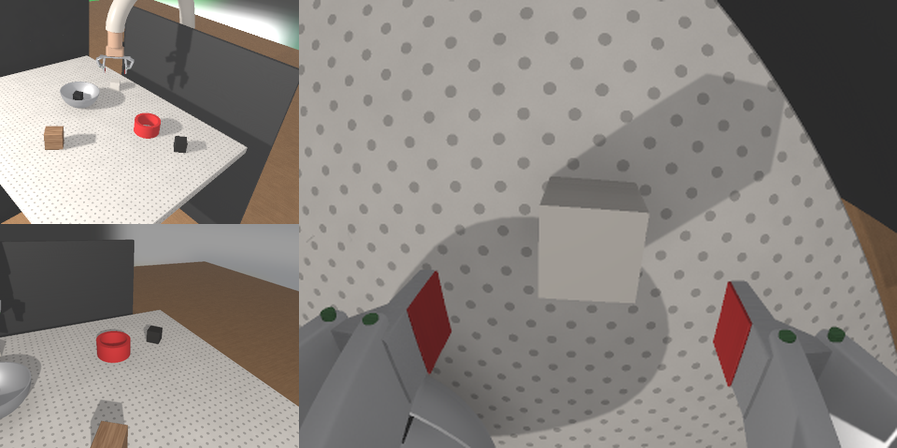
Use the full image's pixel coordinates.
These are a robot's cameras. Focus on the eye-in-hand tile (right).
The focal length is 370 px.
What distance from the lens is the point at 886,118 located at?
0.46 meters

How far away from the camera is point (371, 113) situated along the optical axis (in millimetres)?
156

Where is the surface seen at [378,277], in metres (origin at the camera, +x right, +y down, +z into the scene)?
(-0.133, 0.030, 0.192)

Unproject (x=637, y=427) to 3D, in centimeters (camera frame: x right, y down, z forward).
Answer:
(3.0, 15.5, 24.9)

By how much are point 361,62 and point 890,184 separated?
822 mm

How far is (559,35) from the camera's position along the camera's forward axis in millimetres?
148

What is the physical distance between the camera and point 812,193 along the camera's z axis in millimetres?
179

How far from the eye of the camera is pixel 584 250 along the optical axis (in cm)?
14.3

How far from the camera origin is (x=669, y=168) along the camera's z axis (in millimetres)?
174

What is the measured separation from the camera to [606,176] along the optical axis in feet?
0.57

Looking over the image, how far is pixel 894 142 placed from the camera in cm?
47.2

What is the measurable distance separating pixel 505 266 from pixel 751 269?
0.14 metres

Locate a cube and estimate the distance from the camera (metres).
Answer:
(591, 240), 0.142 metres
